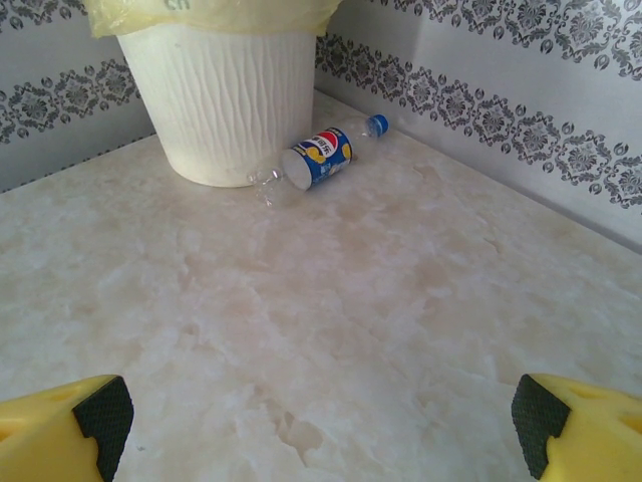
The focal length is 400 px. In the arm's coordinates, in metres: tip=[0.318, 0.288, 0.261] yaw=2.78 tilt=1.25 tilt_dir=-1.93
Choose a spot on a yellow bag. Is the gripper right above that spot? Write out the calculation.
Yellow bag: pixel (112, 17)
Where the gripper would land: below the picture
Offset right in the picture ≈ -0.208 m
Offset up in the picture ≈ 0.396 m
Picture right, in the arm's axes = (cos(yaw), sin(yaw)) = (cos(2.78), sin(2.78)) = (-0.935, 0.354)
Picture up, in the arm's axes = (-sin(yaw), cos(yaw)) = (-0.354, -0.935)
Move = offset right * picture right + offset up * picture up = -0.208 * (-0.935, 0.354) + 0.396 * (-0.354, -0.935) = (0.054, -0.444) m
Goal = tip + move = (0.318, 0.288) + (0.054, -0.444) = (0.372, -0.156) m
Length of the move = sqrt(0.054^2 + (-0.444)^2) = 0.447 m
Lined up (within 0.02 m)? 0.447 >= 0.02, so no
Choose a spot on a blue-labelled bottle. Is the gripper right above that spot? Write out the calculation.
Blue-labelled bottle: pixel (317, 158)
Where the gripper would land: below the picture
Offset right in the picture ≈ -0.005 m
Offset up in the picture ≈ 0.397 m
Picture right, in the arm's axes = (cos(yaw), sin(yaw)) = (cos(2.78), sin(2.78)) = (-0.935, 0.354)
Picture up, in the arm's axes = (-sin(yaw), cos(yaw)) = (-0.354, -0.935)
Move = offset right * picture right + offset up * picture up = -0.005 * (-0.935, 0.354) + 0.397 * (-0.354, -0.935) = (-0.136, -0.373) m
Goal = tip + move = (0.318, 0.288) + (-0.136, -0.373) = (0.182, -0.085) m
Length of the move = sqrt((-0.136)^2 + (-0.373)^2) = 0.397 m
Lined up (within 0.02 m)? 0.397 >= 0.02, so no
